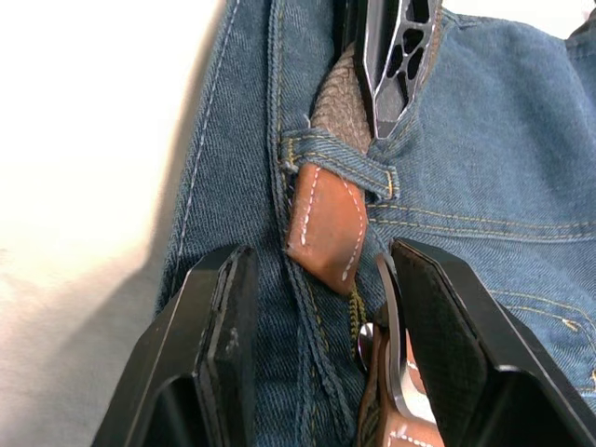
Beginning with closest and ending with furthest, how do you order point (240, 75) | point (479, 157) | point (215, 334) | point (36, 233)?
1. point (215, 334)
2. point (36, 233)
3. point (240, 75)
4. point (479, 157)

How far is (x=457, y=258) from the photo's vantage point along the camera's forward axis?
0.080 m

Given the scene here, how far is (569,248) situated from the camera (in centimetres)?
16.3

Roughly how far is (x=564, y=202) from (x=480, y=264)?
76 millimetres

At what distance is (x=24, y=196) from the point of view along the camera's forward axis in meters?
0.086

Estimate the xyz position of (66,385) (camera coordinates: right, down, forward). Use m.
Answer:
(-0.051, 0.037, 0.080)

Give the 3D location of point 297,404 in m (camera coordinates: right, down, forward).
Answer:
(0.000, 0.047, 0.092)

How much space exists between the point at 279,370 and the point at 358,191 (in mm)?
56

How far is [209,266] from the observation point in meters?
0.080

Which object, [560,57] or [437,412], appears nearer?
[437,412]

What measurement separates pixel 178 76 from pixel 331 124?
49 mm

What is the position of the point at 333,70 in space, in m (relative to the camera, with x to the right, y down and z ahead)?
(0.012, -0.049, 0.121)

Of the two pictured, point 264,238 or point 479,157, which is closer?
point 264,238

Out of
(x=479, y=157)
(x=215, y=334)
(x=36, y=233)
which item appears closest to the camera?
(x=215, y=334)

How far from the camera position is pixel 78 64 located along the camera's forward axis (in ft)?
0.328

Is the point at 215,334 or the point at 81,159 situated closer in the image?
the point at 215,334

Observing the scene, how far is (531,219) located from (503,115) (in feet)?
0.168

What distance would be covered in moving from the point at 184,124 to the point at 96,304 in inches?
2.15

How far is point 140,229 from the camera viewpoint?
95 mm

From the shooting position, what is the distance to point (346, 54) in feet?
0.399

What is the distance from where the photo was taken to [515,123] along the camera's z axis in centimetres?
17.4

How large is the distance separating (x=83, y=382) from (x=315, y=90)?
0.336 feet

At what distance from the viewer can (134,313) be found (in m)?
0.090
